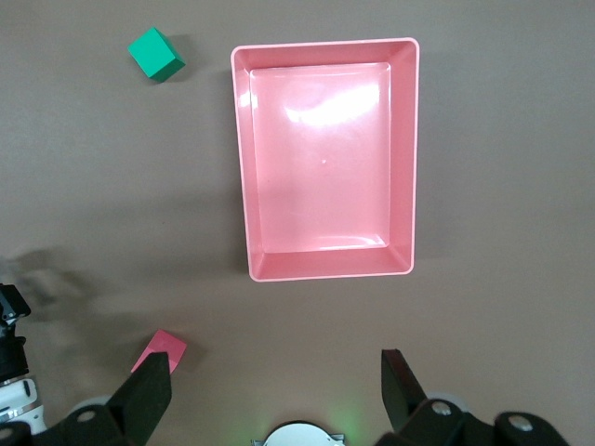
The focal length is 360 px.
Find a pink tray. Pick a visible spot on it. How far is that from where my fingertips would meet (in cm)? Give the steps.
Where the fingertips would meet: at (276, 355), depth ≈ 16.4 cm
Pink tray: at (327, 111), depth ≈ 56.4 cm
Forward = object depth − fingertip depth = 56.4 − 16.4 = 40.0 cm
Right of the fingertips ≈ 5.5 cm
Down from the fingertips ≈ -23.8 cm
Distance = √(forward² + right² + down²) = √(40.0² + 5.5² + (-23.8)²) = 46.9 cm
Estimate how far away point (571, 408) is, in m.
0.709
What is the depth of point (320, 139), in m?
0.575
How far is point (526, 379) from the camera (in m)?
0.692
